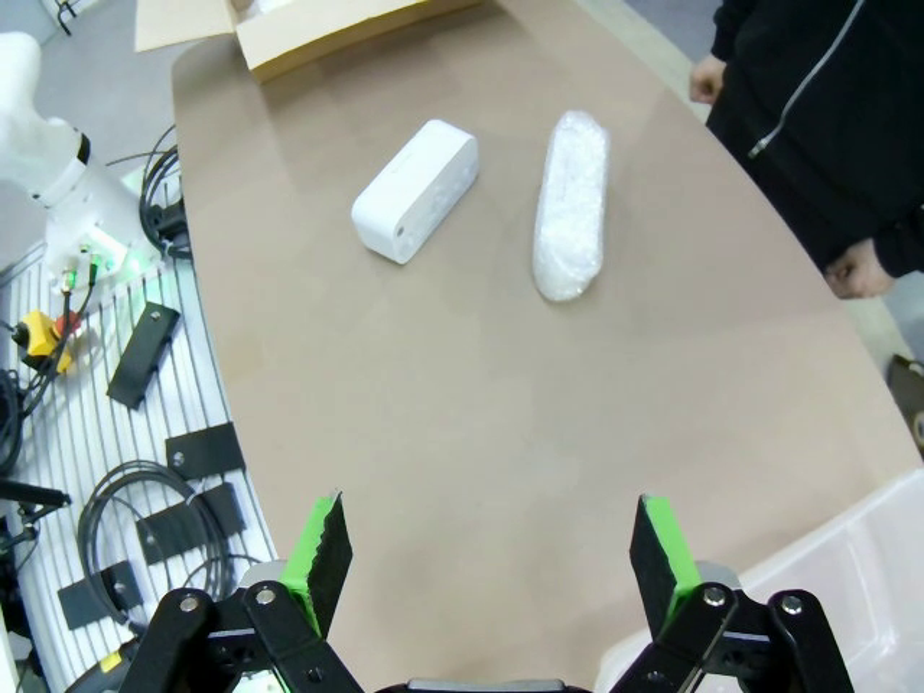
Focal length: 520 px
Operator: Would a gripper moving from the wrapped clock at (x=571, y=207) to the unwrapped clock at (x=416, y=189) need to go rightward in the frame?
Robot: no
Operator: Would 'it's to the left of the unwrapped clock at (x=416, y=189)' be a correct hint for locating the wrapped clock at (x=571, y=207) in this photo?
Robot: no
